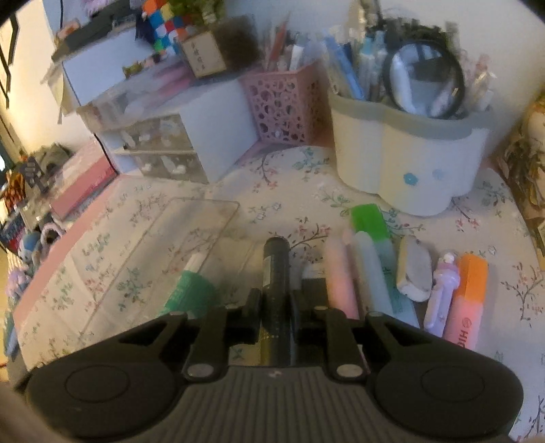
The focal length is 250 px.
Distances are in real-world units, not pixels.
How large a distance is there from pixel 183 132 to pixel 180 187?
78 mm

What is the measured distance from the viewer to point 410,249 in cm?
15.5

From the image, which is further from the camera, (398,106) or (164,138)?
(164,138)

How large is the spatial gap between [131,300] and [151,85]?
0.24 meters

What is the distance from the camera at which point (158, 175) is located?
1.029 ft

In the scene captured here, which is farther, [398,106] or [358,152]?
[358,152]

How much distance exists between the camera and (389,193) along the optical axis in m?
0.19

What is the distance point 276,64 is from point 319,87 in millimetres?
74

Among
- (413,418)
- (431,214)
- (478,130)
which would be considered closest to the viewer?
(413,418)

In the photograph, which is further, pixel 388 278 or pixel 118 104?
pixel 118 104

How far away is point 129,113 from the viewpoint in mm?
237

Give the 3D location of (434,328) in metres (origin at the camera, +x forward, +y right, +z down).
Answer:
(0.120, 0.094, 0.054)

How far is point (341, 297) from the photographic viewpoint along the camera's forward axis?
14.4 centimetres

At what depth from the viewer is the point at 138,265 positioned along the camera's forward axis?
0.22 metres

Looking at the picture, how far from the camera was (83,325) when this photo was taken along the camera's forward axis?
0.609ft

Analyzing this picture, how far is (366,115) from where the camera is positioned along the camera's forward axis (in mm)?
159

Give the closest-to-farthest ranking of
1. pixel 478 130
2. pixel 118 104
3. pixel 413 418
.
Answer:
pixel 413 418 → pixel 478 130 → pixel 118 104

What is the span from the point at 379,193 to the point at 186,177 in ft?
0.70

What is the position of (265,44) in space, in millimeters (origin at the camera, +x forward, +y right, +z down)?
(229, -10, -219)

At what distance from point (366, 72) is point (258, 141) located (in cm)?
20.6

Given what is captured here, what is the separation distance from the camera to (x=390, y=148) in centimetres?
16.2

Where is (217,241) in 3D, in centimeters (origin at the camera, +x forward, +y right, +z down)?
(22.0, -5.0, 0.4)

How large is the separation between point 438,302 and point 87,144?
87.0 cm
